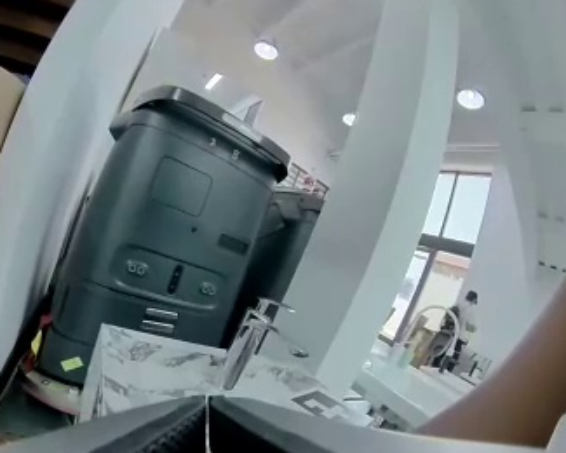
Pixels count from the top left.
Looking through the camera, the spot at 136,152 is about 60.9 cm away.
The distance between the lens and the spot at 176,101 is 60.2 cm.
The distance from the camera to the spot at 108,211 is 58.2 cm.
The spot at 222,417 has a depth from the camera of 8.0 cm.
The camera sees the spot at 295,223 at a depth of 115.4 cm.
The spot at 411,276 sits 569.3 cm from the camera.
